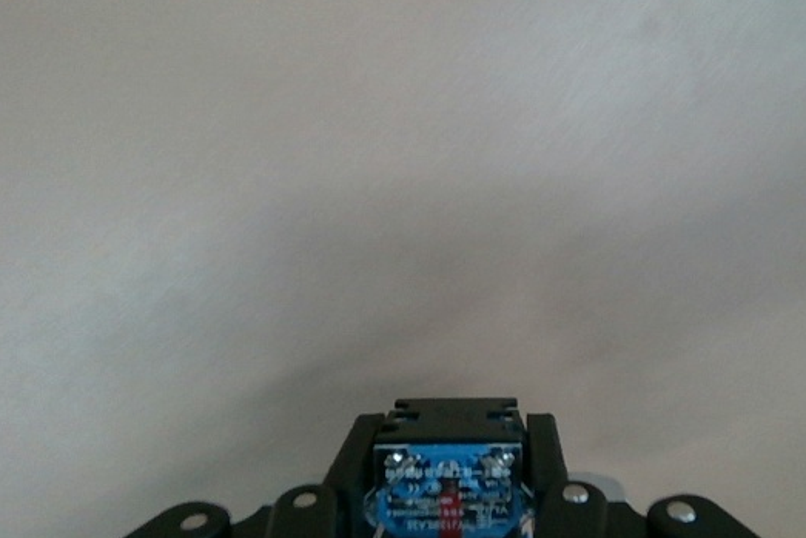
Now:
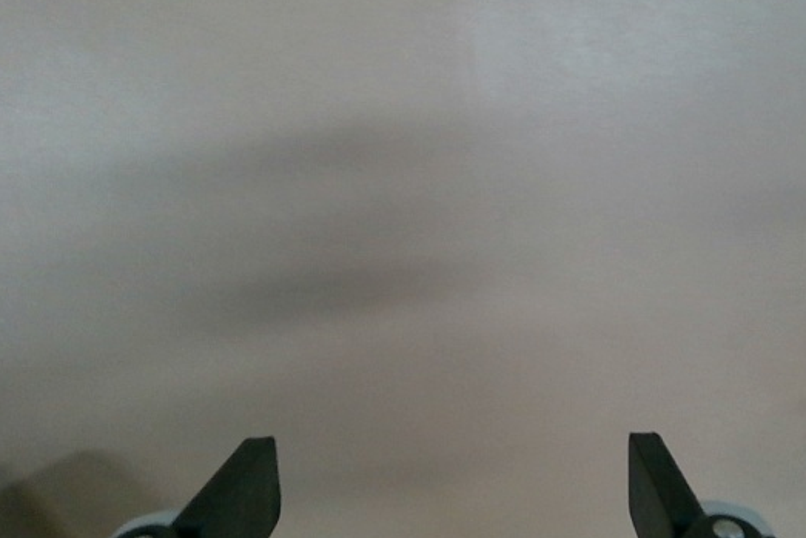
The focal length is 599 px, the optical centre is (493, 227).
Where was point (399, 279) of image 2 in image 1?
[623, 408]
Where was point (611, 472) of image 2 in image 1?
out of view
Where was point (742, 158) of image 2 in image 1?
out of view
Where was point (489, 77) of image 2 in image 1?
out of view
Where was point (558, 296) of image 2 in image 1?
out of view
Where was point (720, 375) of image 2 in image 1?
out of view
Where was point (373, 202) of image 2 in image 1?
[536, 282]
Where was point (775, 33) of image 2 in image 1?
out of view
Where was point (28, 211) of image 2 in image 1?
out of view
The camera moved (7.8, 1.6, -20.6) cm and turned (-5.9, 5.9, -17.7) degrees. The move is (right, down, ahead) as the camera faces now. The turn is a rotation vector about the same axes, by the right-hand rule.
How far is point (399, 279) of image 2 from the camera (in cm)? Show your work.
In image 1: (623, 408)
Lens distortion: small
Without the rotation = (623, 408) rotated by (5.9, -5.9, 17.7) degrees = (509, 362)
Parallax in x = 509 - 399 = 110 px
Pixels from centre = 509 - 493 = 16 px
Depth = (focal length * move right - pixels from centre * move ahead) / parallax = (599 * 7.8 - 16 * (-20.6)) / 110 = (4672.2 - (-329.6)) / 110 = 5001.8 / 110 = 45.5 cm
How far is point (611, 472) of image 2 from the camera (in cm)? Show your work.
In image 1: out of view, so can't triangulate
Depth ≈ 50.1 cm
